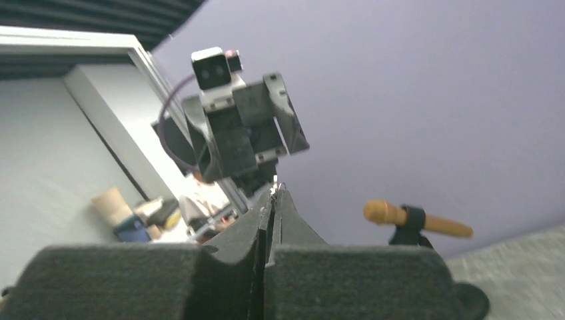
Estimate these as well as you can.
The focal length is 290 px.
Input: Which one is deeper in the image, the spot at pixel <276, 161> or the spot at pixel <521, 264>?
Output: spot at pixel <521, 264>
Input: Which one is farther, camera-wise: the spot at pixel <32, 163> or the spot at pixel <396, 235>?
Output: spot at pixel <32, 163>
Input: I'd like to know which is nearer the camera: the spot at pixel <504, 169> or the spot at pixel <288, 292>.
Output: spot at pixel <288, 292>
Input: What's the as-the-crow-flies distance from the spot at pixel <396, 235> to the spot at pixel <521, 264>, in m? Just the number.
Output: 0.302
